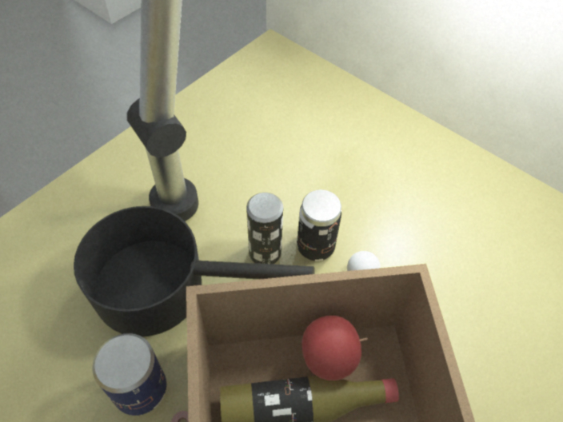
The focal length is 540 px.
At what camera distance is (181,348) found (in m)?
0.790

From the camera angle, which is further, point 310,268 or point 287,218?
point 287,218

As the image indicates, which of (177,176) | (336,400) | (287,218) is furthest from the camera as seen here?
(287,218)

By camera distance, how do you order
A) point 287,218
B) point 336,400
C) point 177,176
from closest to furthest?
1. point 336,400
2. point 177,176
3. point 287,218

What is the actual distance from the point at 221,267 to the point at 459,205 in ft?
1.472

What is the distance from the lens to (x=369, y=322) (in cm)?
79.2

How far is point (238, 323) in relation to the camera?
738 mm

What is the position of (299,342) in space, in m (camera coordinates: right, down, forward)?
(0.026, 0.192, 0.796)

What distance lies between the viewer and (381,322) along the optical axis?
31.40 inches

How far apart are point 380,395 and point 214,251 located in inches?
13.45

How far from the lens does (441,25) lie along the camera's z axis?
914 mm

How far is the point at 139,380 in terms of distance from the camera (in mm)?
654

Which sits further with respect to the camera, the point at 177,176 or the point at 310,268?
the point at 177,176

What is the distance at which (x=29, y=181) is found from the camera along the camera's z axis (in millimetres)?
2091

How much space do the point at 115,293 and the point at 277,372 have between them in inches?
10.82

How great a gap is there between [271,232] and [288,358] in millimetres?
181

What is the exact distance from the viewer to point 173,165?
0.818 metres

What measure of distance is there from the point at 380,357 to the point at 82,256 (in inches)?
17.82

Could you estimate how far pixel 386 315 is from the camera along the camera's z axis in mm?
778

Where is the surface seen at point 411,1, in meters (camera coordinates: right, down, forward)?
(0.223, -0.360, 0.922)

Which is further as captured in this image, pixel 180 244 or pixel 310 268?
pixel 180 244

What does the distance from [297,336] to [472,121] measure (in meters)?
0.522

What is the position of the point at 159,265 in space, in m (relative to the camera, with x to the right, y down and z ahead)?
(-0.192, 0.086, 0.862)
